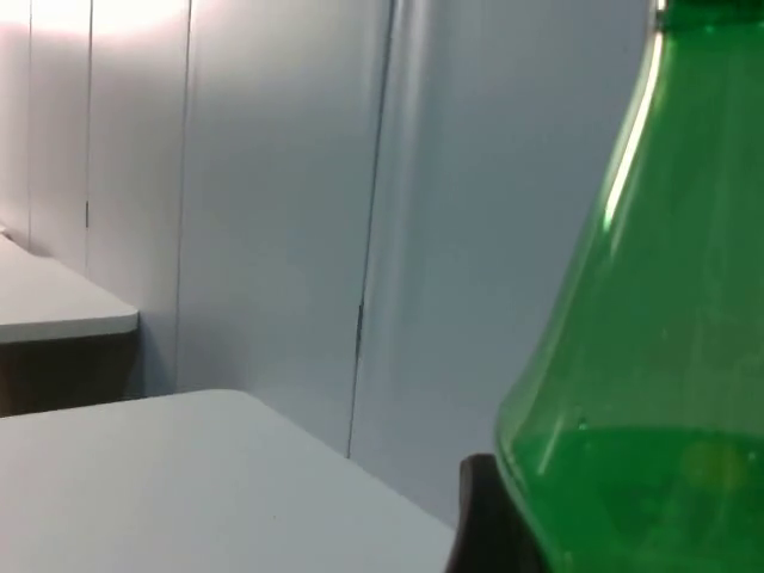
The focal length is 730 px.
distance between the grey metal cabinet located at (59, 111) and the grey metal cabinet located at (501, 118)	99 cm
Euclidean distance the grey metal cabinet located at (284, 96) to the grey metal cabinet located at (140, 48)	37 cm
